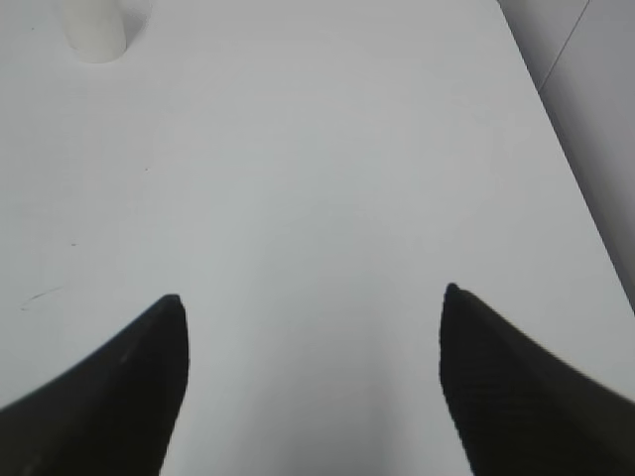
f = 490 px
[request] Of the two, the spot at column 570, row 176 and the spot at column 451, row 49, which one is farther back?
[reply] spot at column 451, row 49
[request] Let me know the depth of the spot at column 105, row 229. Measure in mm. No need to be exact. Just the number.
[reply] 381
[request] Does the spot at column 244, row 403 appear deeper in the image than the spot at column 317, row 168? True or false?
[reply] false
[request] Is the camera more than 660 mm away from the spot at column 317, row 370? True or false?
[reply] false
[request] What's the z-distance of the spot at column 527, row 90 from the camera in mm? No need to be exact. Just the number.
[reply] 532
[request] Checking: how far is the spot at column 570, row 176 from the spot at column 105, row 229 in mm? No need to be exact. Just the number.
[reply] 411
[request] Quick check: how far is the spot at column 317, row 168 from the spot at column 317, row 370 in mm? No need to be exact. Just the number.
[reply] 186
